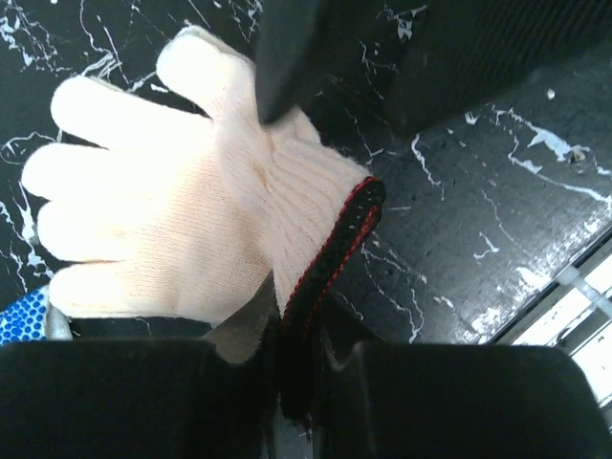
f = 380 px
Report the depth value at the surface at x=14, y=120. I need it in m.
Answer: 0.218 meters
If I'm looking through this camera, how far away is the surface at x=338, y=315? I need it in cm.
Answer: 9.7 centimeters
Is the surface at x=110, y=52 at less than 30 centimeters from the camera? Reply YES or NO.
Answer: YES
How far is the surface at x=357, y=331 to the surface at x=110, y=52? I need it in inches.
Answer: 8.1 inches
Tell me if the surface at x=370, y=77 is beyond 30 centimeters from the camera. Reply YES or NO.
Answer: NO
